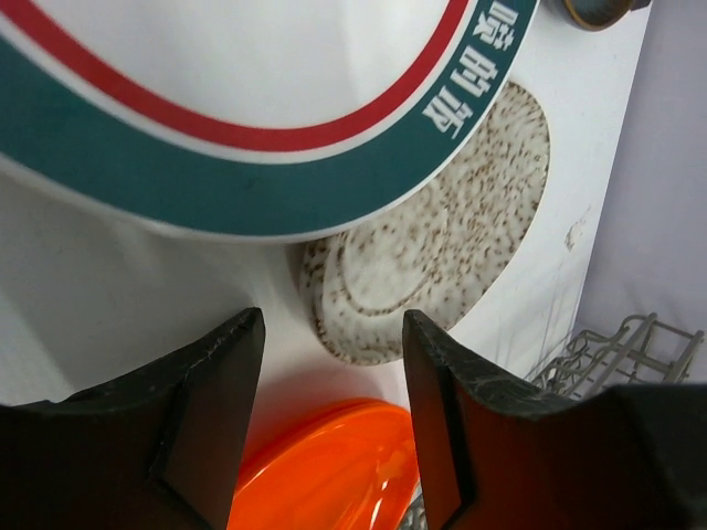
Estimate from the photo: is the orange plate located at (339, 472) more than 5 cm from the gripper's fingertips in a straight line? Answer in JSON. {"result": true}
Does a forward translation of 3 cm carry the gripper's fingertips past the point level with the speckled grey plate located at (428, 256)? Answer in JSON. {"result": false}
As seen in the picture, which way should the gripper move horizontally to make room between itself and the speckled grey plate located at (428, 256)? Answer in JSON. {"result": "left"}
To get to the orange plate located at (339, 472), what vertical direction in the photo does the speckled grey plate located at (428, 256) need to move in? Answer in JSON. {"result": "down"}
